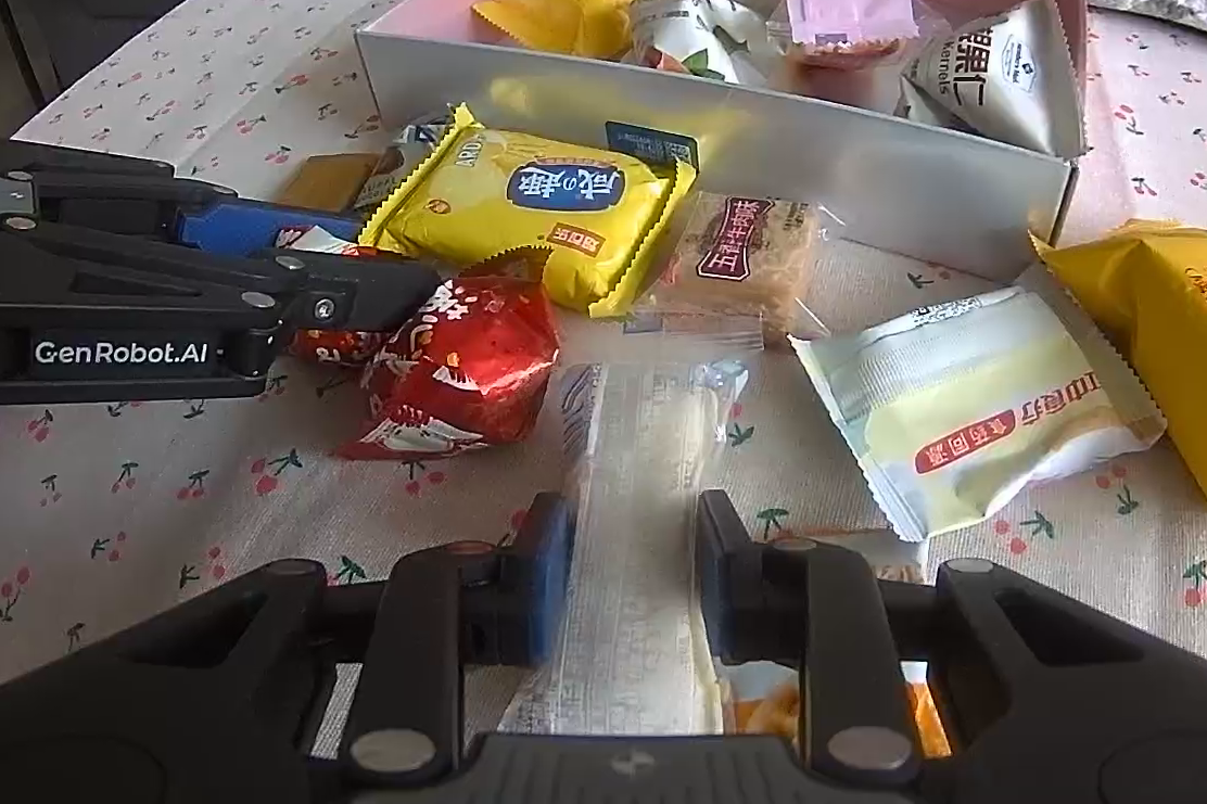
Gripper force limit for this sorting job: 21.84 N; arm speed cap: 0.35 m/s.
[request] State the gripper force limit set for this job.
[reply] 21.84 N
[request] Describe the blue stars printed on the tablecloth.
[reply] The tablecloth is printed with red cherries and green leaves, not blue stars.
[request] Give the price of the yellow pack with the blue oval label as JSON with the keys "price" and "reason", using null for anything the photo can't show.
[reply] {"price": null, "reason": "The photo does not show what the pack costs."}
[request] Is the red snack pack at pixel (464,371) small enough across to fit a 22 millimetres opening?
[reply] nope
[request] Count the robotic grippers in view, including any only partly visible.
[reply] Two grippers
